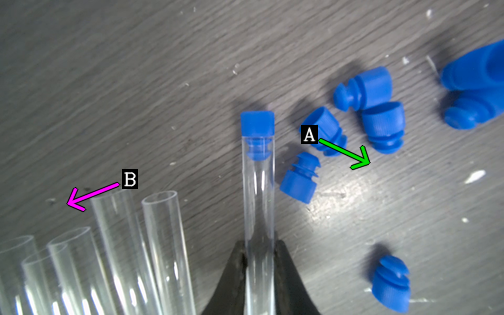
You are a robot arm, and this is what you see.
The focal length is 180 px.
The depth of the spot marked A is 91 millimetres.
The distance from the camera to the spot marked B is 93 millimetres.
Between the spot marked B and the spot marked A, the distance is 158 millimetres.
